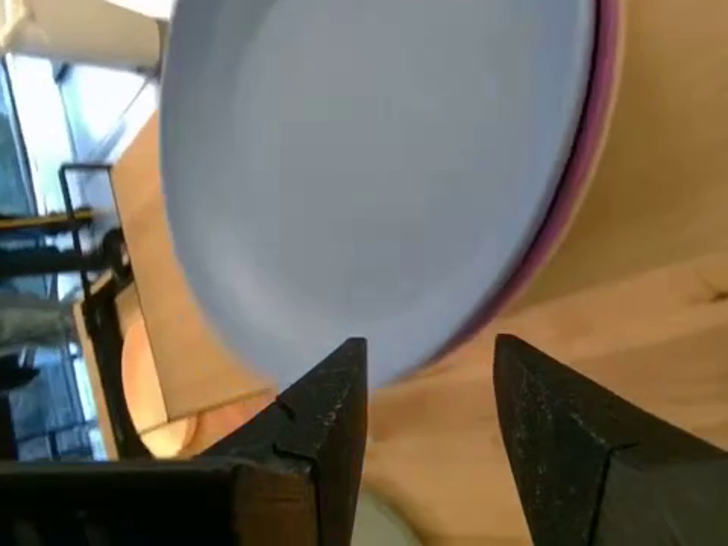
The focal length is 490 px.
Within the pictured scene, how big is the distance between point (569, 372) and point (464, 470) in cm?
31.5

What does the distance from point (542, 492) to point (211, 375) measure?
0.269m

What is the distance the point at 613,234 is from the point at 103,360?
817mm

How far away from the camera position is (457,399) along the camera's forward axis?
1.201 ft

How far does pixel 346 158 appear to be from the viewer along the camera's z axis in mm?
188

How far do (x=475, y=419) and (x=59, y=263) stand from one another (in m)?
2.753

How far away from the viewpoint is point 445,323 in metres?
0.138

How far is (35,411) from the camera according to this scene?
306.8 cm

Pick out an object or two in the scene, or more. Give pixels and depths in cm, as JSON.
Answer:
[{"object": "purple plate", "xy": [592, 144], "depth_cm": 10.9}]

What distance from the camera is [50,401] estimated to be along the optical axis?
3129 mm

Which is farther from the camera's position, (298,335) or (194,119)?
(194,119)

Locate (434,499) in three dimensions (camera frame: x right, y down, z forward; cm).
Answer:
(5.7, 18.1, 38.8)

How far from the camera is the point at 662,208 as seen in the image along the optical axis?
13.6 centimetres

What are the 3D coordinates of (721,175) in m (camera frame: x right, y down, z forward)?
(0.095, -0.026, 0.126)

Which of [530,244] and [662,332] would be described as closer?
[530,244]

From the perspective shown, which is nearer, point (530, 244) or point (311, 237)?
point (530, 244)

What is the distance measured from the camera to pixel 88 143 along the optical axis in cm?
303.7

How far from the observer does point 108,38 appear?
2198 mm
